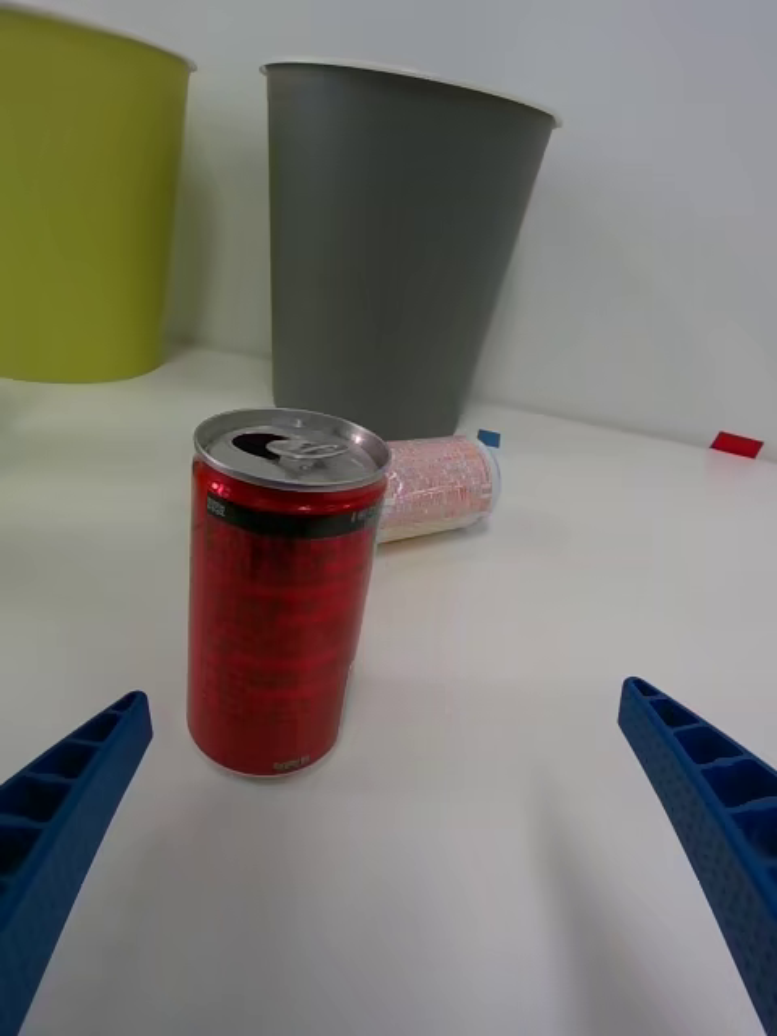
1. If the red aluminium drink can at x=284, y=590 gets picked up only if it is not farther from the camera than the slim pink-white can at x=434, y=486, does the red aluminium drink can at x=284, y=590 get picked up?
Yes.
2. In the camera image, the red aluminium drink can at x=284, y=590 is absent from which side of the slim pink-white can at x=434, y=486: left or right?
Right.
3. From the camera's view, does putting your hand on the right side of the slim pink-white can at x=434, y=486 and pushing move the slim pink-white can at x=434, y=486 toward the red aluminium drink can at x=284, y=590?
Yes.
